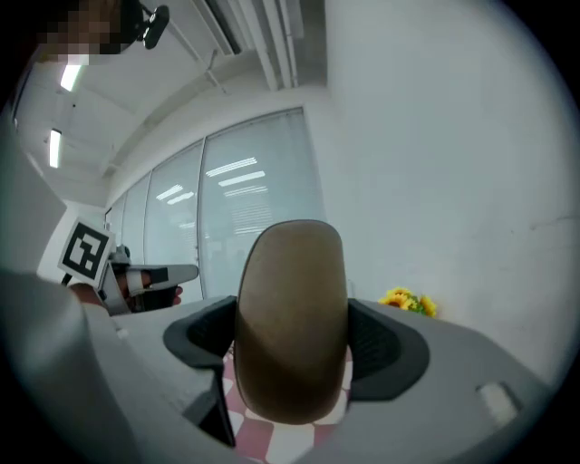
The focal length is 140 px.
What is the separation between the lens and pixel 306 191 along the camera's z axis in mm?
960

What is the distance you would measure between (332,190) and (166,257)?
5.810 feet

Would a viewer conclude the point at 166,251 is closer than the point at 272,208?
No

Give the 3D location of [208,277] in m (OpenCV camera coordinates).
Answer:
(-0.714, 0.402, 1.049)

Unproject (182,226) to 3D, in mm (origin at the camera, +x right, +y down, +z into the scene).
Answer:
(-1084, -54, 1154)

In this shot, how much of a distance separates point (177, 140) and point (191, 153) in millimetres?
532

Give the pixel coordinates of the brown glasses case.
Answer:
[292, 323]

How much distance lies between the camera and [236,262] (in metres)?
1.01

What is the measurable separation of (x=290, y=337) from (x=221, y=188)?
4.204ft

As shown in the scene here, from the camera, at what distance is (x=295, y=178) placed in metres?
0.98

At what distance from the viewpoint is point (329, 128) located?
947 millimetres

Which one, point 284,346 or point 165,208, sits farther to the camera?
point 165,208

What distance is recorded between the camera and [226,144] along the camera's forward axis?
1150 millimetres

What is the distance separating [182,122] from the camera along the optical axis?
1337mm

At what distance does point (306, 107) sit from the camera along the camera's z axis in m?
1.01

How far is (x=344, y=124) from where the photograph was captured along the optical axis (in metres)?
0.86

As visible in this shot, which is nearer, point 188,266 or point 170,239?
point 188,266

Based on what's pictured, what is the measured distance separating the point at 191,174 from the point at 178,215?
45.3cm
